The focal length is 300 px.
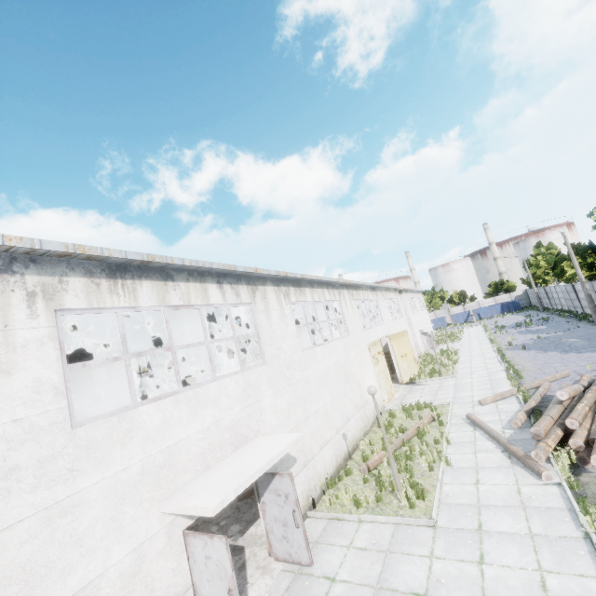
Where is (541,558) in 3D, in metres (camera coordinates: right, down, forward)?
(4.89, 5.22, 5.98)

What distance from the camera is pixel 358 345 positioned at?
17469mm

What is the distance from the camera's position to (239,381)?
336 inches

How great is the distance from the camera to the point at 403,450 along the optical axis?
12.2 meters

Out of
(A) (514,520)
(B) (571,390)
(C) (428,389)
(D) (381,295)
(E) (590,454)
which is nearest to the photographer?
(A) (514,520)

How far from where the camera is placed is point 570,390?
10.6 meters

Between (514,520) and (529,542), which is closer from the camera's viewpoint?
(529,542)

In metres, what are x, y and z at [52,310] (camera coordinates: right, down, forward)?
(-4.30, 0.22, 5.22)

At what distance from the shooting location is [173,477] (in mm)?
6172

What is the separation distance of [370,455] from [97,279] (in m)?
11.4

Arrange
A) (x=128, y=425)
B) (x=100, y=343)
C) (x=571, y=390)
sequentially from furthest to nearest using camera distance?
1. (x=100, y=343)
2. (x=571, y=390)
3. (x=128, y=425)

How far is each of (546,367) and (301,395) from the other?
1683 cm

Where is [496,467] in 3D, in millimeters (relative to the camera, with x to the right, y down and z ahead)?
(6250, 5342, 9367)

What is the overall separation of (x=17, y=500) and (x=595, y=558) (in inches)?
394

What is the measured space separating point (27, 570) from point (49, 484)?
3.31 feet

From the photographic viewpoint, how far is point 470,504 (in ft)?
26.4

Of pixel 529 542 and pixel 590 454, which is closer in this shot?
pixel 529 542

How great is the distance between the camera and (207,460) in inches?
273

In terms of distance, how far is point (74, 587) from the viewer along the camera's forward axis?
4465 millimetres

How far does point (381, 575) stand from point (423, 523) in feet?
6.04

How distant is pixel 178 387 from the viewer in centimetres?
693

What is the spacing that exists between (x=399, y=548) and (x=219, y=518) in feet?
21.0

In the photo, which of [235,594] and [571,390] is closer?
[235,594]
